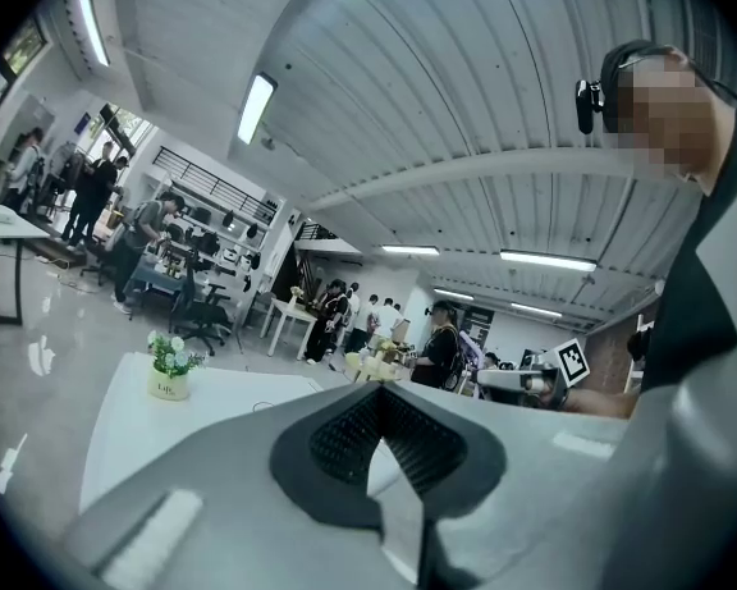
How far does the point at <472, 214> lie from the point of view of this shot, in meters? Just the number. 2.263
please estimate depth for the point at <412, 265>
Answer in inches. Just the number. 184.1
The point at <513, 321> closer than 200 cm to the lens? nope
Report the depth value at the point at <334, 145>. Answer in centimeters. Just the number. 194.8
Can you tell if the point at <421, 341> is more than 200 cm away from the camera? yep
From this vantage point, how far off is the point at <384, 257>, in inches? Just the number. 194.5
